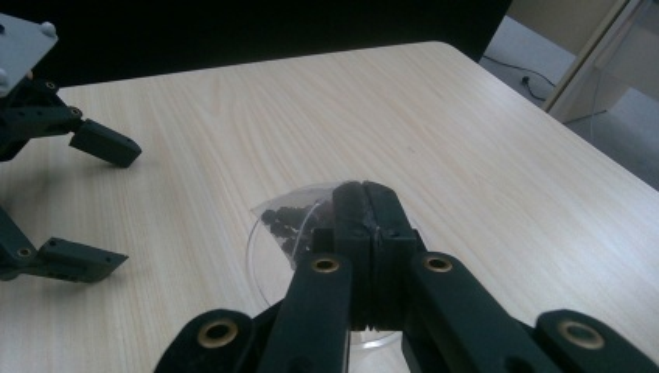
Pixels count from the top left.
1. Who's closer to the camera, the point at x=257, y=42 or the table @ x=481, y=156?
The closer one is the table @ x=481, y=156.
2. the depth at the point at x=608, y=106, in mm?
The point at x=608, y=106 sits about 1635 mm away.
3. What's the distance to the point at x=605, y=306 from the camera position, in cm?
Roughly 23.4 cm.
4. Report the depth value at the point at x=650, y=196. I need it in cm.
I'd say 31.9 cm.
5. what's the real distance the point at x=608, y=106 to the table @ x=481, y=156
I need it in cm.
It's about 182.2 cm.
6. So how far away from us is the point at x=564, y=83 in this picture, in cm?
Approximately 136.4 cm.
